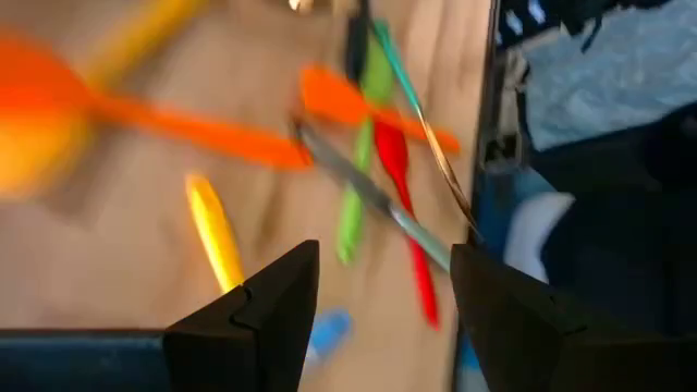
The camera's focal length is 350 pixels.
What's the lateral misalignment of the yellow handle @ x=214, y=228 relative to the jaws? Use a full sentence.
Measured left/right from the fingertips, the yellow handle @ x=214, y=228 sits 9.2 cm left.

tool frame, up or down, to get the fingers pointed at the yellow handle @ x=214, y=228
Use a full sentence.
To aim directly at the yellow handle @ x=214, y=228, the end effector must shift, in its own frame, down.

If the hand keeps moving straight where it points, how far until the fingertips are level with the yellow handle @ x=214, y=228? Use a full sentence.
The along-axis distance from the fingertips to the yellow handle @ x=214, y=228 works out to 9.4 cm.

